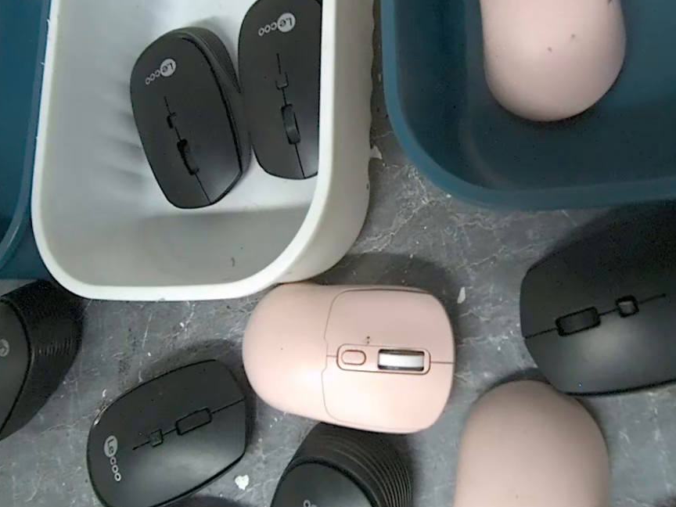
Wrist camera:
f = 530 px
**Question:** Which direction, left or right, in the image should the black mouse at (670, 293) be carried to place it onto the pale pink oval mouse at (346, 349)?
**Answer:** left

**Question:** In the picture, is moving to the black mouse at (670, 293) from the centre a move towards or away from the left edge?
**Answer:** away from

